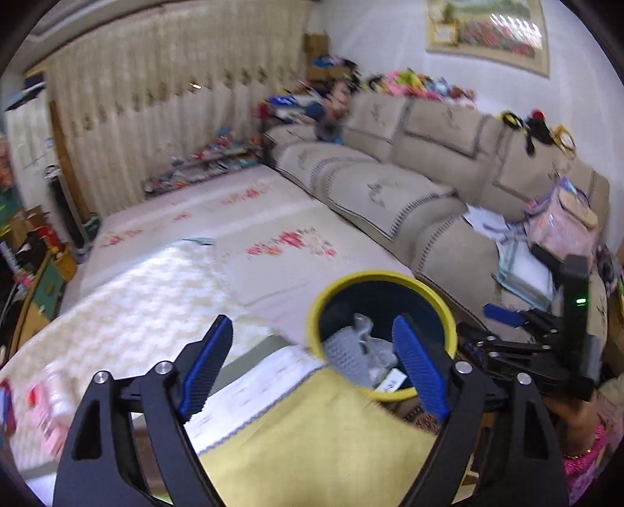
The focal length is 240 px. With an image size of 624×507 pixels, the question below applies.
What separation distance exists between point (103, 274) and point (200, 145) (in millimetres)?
1760

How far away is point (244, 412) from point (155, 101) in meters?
2.73

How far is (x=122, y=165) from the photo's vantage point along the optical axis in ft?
5.85

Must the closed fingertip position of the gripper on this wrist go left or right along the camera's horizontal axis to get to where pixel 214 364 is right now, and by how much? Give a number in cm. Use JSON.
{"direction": "left", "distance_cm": 4.0}

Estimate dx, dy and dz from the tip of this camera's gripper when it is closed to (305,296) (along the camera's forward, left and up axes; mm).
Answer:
(841, 18, -126)

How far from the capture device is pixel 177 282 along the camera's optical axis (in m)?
0.32

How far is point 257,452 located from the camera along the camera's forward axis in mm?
164

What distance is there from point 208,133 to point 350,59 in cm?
170.4

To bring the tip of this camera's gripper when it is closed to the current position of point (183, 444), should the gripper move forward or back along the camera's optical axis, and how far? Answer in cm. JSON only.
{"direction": "back", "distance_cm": 8.8}

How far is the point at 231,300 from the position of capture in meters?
0.30

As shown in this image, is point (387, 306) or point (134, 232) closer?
point (387, 306)

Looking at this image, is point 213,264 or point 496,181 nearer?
point 213,264

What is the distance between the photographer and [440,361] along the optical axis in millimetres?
76

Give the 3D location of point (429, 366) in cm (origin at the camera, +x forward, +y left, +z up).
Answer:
(7.5, -4.5, -4.1)

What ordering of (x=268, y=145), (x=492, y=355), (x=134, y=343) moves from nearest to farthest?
1. (x=492, y=355)
2. (x=134, y=343)
3. (x=268, y=145)

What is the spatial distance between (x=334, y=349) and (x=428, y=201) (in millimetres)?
925

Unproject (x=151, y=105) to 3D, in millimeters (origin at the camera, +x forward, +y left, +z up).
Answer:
(1674, 1607, 1548)

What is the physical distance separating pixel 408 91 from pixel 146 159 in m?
2.56

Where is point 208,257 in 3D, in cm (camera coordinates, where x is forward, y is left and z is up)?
(40.6, 18.3, -0.2)

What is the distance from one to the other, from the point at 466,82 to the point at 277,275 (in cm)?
178.7

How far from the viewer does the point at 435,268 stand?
0.86m

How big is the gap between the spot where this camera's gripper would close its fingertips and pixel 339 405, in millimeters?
138

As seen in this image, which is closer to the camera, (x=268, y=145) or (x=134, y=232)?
(x=134, y=232)

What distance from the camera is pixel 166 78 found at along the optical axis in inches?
61.98

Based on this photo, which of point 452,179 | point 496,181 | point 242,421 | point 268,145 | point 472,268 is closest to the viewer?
point 242,421

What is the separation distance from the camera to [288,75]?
2.15m

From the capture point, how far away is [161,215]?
159.3 cm
